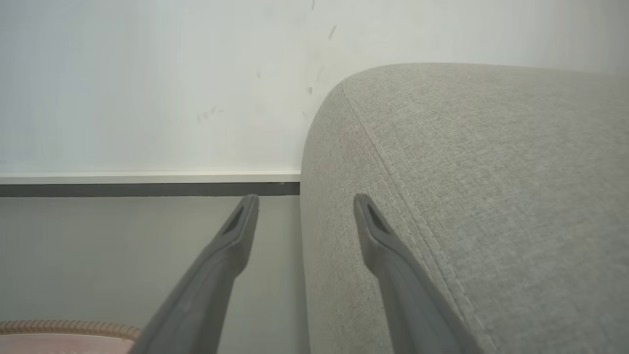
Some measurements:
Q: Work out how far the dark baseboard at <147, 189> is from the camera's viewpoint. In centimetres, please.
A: 52.9 centimetres
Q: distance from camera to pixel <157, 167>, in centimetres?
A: 50.4 centimetres
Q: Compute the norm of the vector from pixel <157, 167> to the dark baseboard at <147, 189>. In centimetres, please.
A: 6.9 centimetres
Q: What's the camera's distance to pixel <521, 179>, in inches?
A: 4.1 inches
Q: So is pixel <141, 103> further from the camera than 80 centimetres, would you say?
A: no
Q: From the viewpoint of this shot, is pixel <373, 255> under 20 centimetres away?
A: yes
